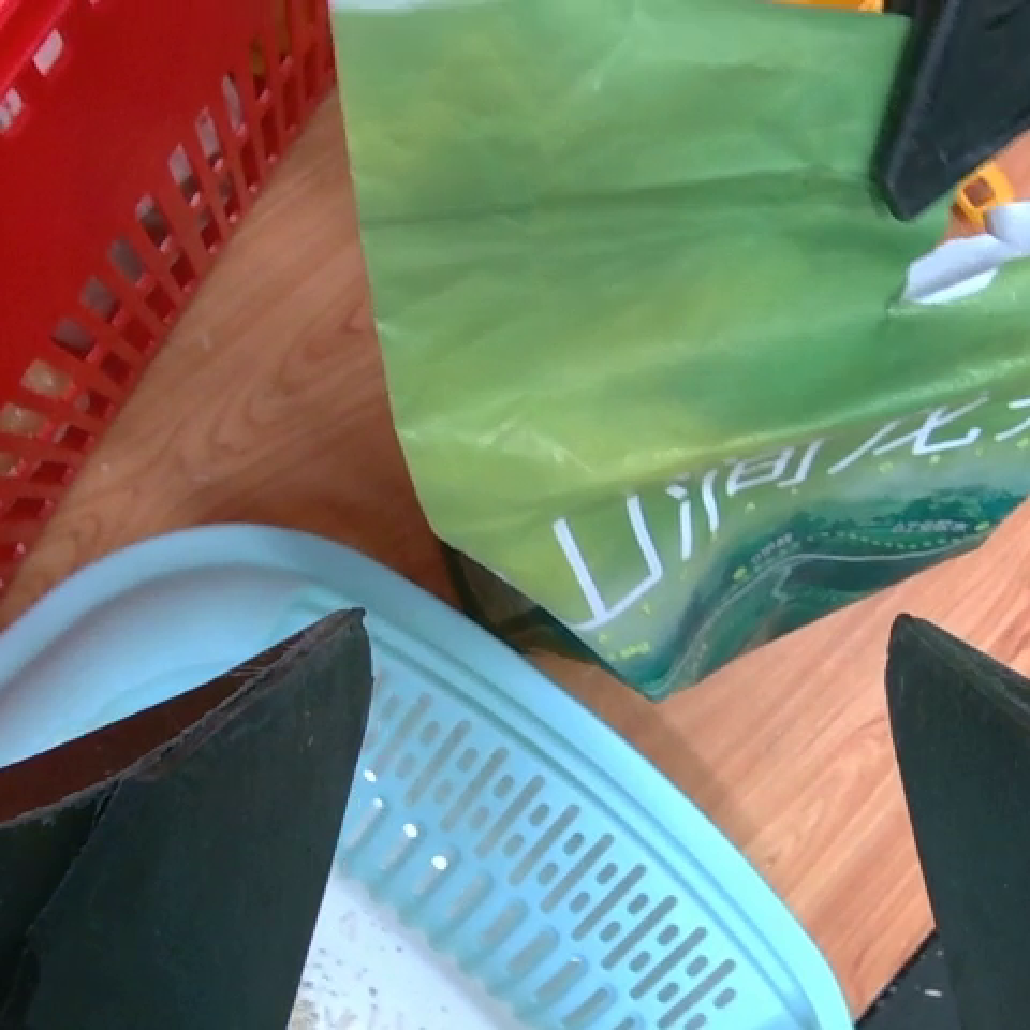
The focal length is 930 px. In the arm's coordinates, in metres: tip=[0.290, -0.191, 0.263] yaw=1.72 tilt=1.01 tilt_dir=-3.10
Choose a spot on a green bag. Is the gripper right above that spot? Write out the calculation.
Green bag: pixel (722, 428)
Spot straight below the gripper: (572, 629)
Error right in the image: about 0.028 m
Error up in the image: about 0.044 m
Image right, in the arm's axes = (cos(yaw), sin(yaw)) = (cos(1.72), sin(1.72)) = (-0.149, 0.989)
Image up, in the arm's axes = (-sin(yaw), cos(yaw)) = (-0.989, -0.149)
Move = error right * image right + error up * image up = 0.028 * (-0.149, 0.989) + 0.044 * (-0.989, -0.149) = (-0.048, 0.021) m
Goal = tip + move = (0.290, -0.191) + (-0.048, 0.021) = (0.242, -0.170) m
Length of the move = sqrt((-0.048)^2 + 0.021^2) = 0.052 m
Lined up (within 0.02 m)? 0.052 >= 0.02, so no
